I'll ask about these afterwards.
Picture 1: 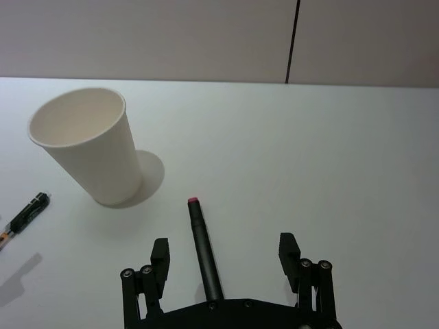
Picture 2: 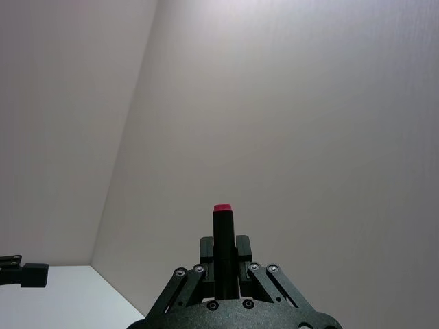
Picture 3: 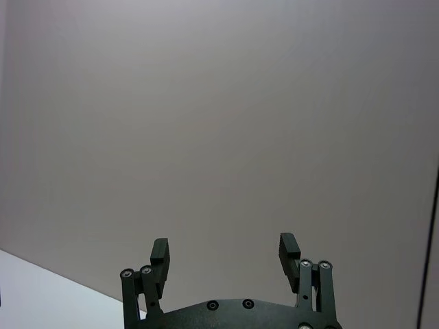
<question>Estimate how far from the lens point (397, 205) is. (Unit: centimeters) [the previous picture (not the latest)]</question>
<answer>The depth is 31.9 cm.</answer>
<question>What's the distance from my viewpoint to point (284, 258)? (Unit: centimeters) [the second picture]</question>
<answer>I'd say 40.8 cm.</answer>
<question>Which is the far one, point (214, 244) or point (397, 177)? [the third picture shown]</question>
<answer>Point (214, 244) is the more distant one.</answer>
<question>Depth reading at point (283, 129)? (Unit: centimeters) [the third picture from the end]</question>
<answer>It's about 38.2 cm away.</answer>
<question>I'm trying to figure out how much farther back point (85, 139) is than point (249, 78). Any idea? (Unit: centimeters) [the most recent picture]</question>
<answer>About 15.9 cm further away.</answer>
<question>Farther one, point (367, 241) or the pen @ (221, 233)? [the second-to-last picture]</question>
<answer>Point (367, 241) is more distant.</answer>
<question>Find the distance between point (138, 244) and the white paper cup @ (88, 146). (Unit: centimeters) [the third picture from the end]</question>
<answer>That's roughly 11.6 cm.</answer>
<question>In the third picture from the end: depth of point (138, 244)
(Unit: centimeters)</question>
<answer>I'd estimate 28.2 cm.</answer>
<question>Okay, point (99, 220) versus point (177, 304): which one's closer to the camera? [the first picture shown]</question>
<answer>Point (177, 304), it seems.</answer>
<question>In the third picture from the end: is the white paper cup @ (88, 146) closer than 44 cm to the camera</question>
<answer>Yes</answer>
